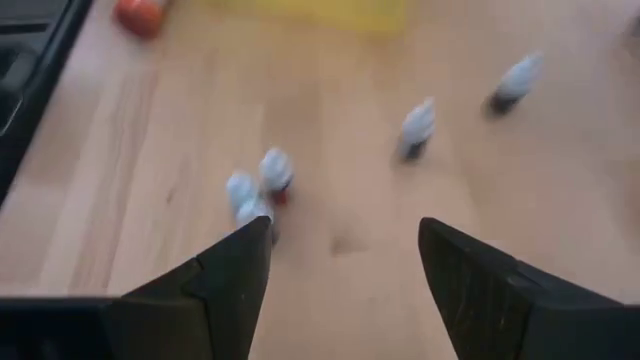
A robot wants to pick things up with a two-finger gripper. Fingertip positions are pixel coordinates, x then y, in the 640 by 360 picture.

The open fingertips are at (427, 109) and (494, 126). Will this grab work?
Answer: No

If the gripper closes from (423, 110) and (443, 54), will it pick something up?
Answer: No

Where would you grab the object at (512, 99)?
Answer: [[473, 89], [540, 105]]

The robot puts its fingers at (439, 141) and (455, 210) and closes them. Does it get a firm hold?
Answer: No

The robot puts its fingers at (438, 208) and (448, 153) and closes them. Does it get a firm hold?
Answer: No

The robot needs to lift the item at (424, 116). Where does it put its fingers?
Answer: [[382, 143], [442, 140]]

